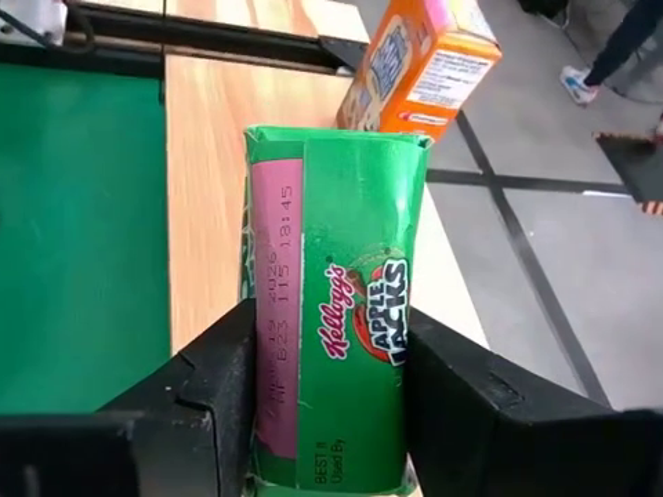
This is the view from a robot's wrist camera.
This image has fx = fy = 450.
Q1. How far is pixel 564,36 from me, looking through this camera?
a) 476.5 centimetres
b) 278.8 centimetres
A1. b) 278.8 centimetres

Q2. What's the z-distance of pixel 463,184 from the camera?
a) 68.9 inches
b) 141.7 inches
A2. a) 68.9 inches

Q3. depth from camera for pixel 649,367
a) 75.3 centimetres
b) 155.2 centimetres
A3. b) 155.2 centimetres

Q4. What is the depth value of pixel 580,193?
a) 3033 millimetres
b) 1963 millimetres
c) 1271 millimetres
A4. b) 1963 millimetres

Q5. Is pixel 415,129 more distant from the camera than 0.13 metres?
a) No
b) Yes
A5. b) Yes

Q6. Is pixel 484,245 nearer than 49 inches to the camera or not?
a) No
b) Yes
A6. a) No

